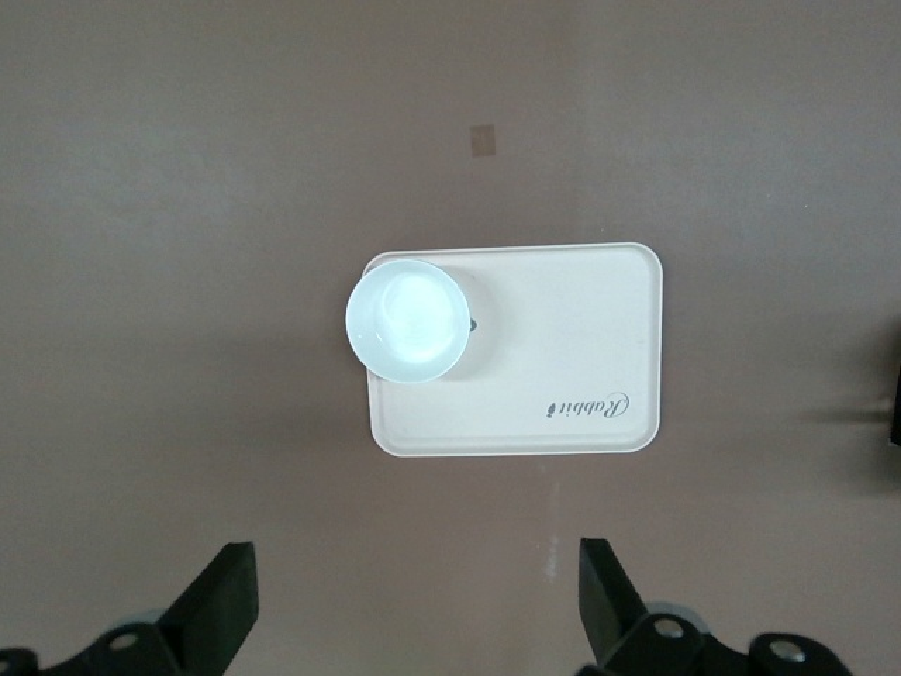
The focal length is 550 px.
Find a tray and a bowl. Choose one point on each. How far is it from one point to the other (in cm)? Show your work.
Tray: at (565, 354), depth: about 57.2 cm
Bowl: at (408, 321), depth: about 55.9 cm
Gap across the image: about 16.6 cm
Depth gap = 57.2 - 55.9 = 1.3 cm
Distance = sqrt(gap across the image^2 + depth gap^2) = sqrt(16.6^2 + 1.3^2) = 16.7 cm
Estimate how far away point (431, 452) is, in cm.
59.9
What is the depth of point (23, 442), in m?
0.626
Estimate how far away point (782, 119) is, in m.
0.522
